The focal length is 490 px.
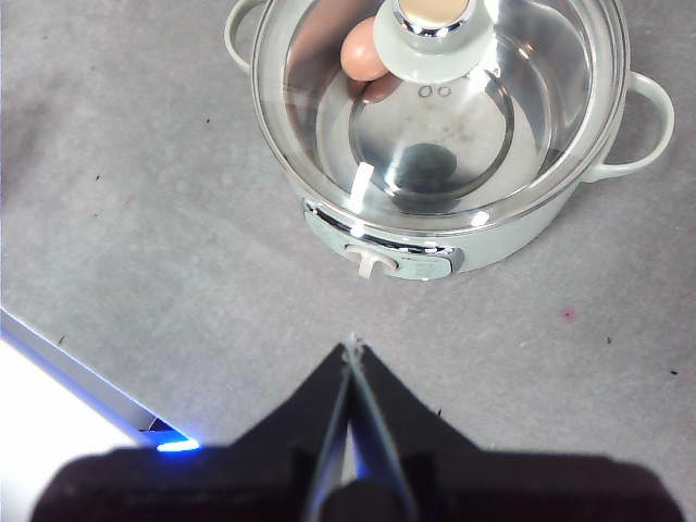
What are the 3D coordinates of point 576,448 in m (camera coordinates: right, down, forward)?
(0.171, 0.147, 0.383)

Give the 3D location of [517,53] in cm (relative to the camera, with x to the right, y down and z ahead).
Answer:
(12.6, -16.2, 38.7)

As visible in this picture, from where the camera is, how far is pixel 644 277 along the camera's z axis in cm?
40.1

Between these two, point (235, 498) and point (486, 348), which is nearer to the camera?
point (235, 498)

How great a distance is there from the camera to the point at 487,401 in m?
0.398

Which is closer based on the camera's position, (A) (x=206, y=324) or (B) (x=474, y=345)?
(B) (x=474, y=345)

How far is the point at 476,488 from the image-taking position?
0.176ft

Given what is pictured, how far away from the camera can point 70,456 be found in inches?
17.21

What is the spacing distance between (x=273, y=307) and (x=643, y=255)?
0.314 m

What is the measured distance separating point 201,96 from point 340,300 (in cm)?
24.8

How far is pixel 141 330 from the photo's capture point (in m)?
0.445

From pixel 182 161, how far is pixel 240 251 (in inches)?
4.33

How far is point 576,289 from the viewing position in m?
0.406

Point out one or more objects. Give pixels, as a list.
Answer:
- seated glass lid [438,104]

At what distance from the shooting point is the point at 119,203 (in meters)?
0.473

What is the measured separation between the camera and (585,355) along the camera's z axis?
39.5 centimetres

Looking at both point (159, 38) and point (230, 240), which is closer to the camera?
point (230, 240)

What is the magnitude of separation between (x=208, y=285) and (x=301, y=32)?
0.229 m
